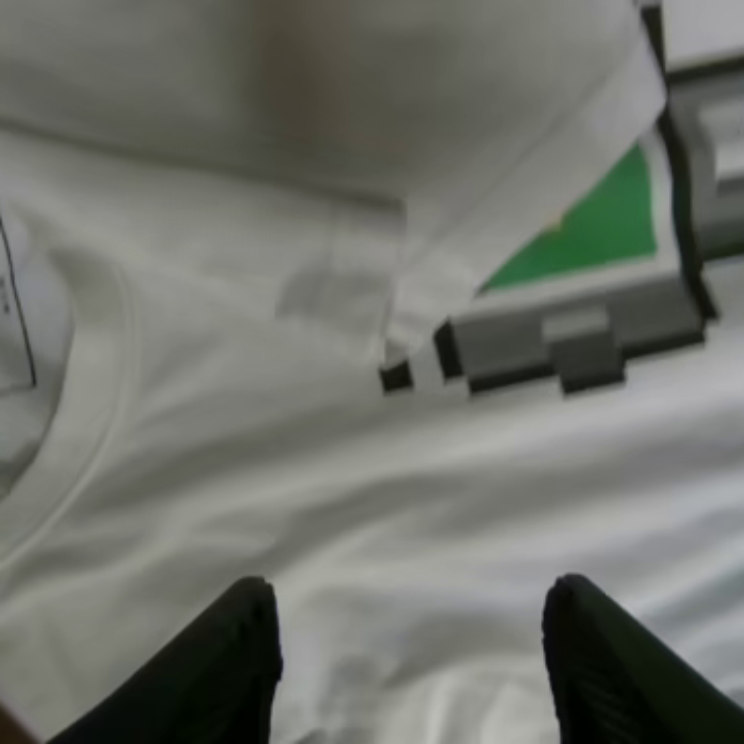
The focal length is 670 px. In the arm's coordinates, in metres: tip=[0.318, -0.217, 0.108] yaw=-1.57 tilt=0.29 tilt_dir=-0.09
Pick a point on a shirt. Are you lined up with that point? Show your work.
Shirt: at (364, 476)
Spot straight below the gripper: (398, 428)
Error right in the image ≈ -0.010 m
Error up in the image ≈ -0.015 m
Image right, in the arm's axes = (cos(yaw), sin(yaw)) = (cos(-1.57), sin(-1.57)) = (0.001, -1.000)
Image up, in the arm's axes = (-sin(yaw), cos(yaw)) = (1.000, 0.001)
Move = error right × image right + error up × image up = -0.010 × (0.001, -1.000) + (-0.015) × (1.000, 0.001) = (-0.015, 0.010) m
Goal = tip + move = (0.318, -0.217) + (-0.015, 0.010) = (0.303, -0.207) m
Length of the move = √((-0.015)² + 0.010²) = 0.018 m
Lined up (within 0.02 m)? 0.018 < 0.02, so yes
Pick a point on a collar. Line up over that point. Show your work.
Collar: at (56, 447)
Spot straight below the gripper: (398, 428)
Error right in the image ≈ -0.101 m
Error up in the image ≈ -0.006 m
Image right, in the arm's axes = (cos(yaw), sin(yaw)) = (cos(-1.57), sin(-1.57)) = (0.001, -1.000)
Image up, in the arm's axes = (-sin(yaw), cos(yaw)) = (1.000, 0.001)
Move = error right × image right + error up × image up = -0.101 × (0.001, -1.000) + (-0.006) × (1.000, 0.001) = (-0.006, 0.101) m
Goal = tip + move = (0.318, -0.217) + (-0.006, 0.101) = (0.312, -0.116) m
Length of the move = √((-0.006)² + 0.101²) = 0.101 m
Lined up before the move (within 0.02 m)? 0.101 ≥ 0.02, so no
